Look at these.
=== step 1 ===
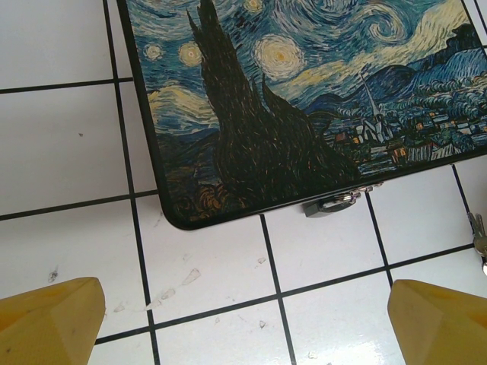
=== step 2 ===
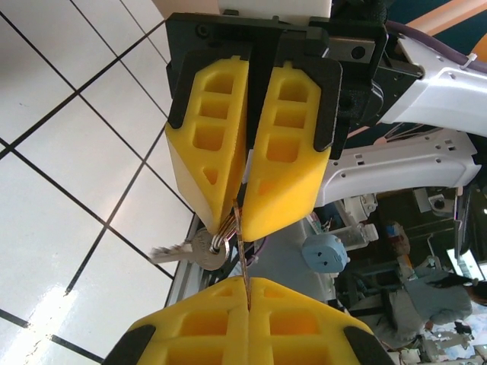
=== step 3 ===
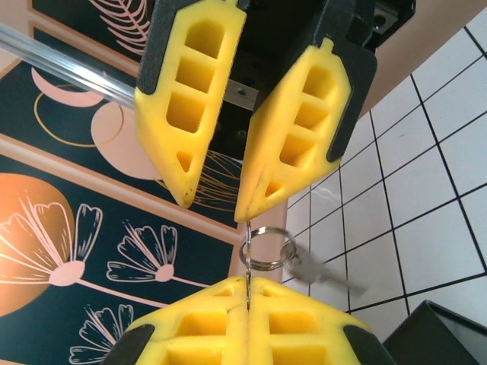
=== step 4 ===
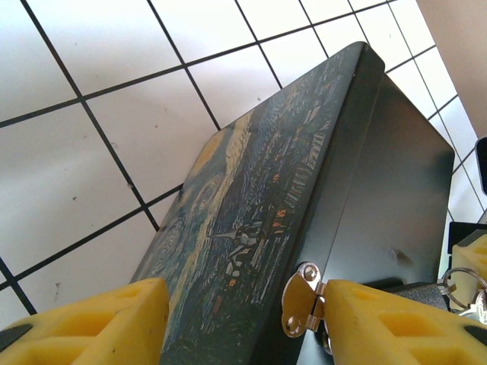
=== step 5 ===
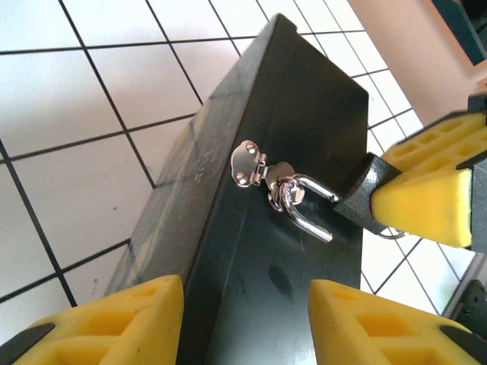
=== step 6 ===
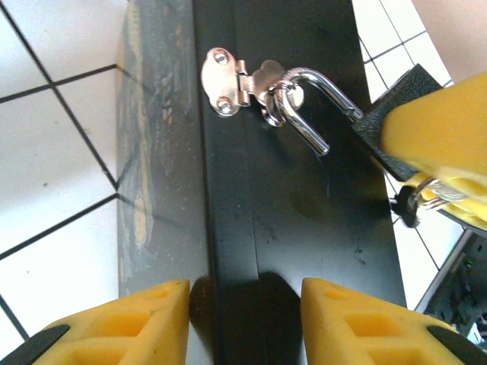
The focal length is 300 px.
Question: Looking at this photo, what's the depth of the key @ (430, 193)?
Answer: Approx. 4.2 in

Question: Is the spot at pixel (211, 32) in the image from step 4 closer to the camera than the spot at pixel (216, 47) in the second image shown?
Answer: No

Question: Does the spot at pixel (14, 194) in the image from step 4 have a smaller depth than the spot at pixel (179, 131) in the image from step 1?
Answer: No

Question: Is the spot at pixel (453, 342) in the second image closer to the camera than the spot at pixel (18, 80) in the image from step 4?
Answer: No

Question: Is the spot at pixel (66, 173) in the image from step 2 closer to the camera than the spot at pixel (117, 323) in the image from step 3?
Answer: Yes

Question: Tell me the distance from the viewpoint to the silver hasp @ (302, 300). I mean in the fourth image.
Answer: Approx. 3.8 in

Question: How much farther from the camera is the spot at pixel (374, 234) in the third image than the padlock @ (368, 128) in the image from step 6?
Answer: 14.7 in

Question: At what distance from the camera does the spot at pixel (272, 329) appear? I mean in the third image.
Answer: Approx. 2.8 in

